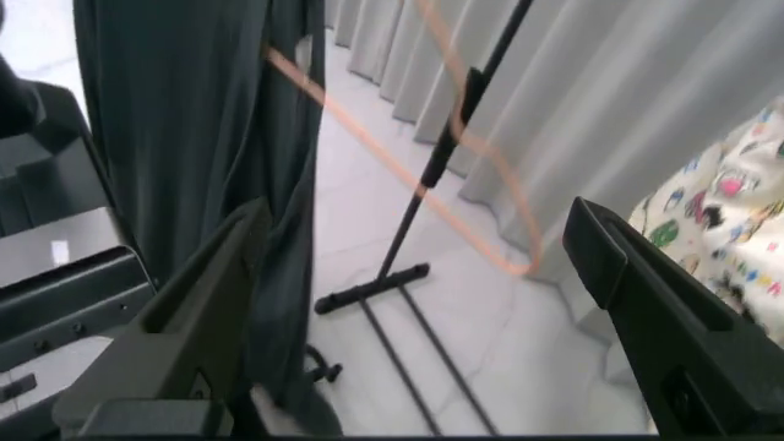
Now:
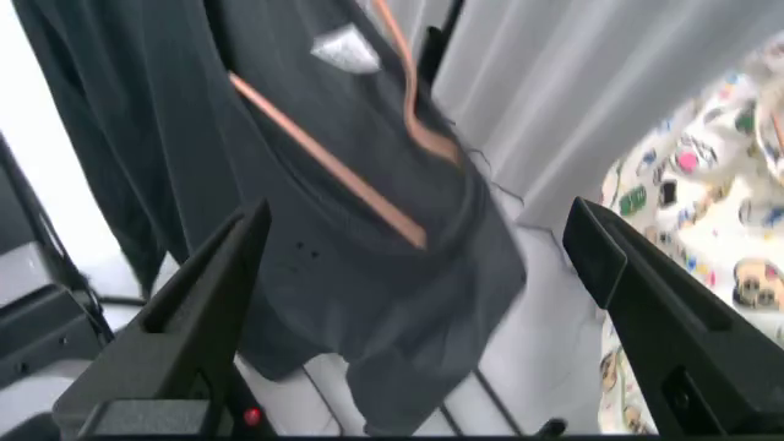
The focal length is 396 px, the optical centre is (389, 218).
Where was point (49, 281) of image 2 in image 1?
[119, 243]
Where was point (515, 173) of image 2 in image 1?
[523, 226]
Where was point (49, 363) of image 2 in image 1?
[108, 327]
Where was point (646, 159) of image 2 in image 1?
[673, 197]
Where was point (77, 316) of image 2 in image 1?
[140, 284]
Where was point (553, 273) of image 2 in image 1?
[561, 328]
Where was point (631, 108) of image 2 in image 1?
[641, 166]
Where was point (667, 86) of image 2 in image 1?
[674, 147]
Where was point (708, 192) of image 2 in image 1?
[757, 212]
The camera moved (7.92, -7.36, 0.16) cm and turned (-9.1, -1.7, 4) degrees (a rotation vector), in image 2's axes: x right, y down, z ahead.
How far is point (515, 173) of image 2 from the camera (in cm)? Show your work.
Same point in image 1: (523, 226)
Lens distortion: small
Without the rotation = (523, 226) rotated by (9.1, 1.7, -4) degrees = (536, 152)
Shift in x = 536 − 515 = 21 px
Pixels from centre = 536 − 389 = 147 px
Depth = (focal length × move right − pixels from centre × move ahead) ÷ shift = (396 × 7.92 − 147 × 0.16) ÷ 21 = (3136.32 − 23.52) ÷ 21 = 3112.8 ÷ 21 = 148.2 cm
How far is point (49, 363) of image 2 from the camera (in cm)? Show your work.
Same point in image 1: (108, 327)
Lens distortion: small
Without the rotation = (108, 327) rotated by (9.1, 1.7, -4) degrees = (140, 278)
Shift in x = 140 − 49 = 91 px
Pixels from centre = 140 − 389 = -249 px
Depth = (focal length × move right − pixels from centre × move ahead) ÷ shift = (396 × 7.92 − (-249) × 0.16) ÷ 91 = (3136.32 − (-39.84)) ÷ 91 = 3176.16 ÷ 91 = 34.9 cm
